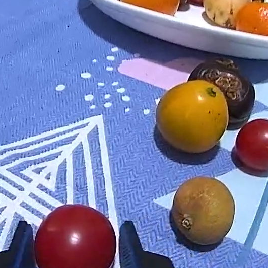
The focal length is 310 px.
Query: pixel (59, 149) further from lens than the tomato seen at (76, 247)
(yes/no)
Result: yes
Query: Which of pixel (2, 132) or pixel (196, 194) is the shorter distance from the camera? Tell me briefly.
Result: Pixel (196, 194), I think.
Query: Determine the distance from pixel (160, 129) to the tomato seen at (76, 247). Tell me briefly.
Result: Roughly 79 millimeters.
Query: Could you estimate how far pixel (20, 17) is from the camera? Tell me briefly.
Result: Looks like 271 millimeters.
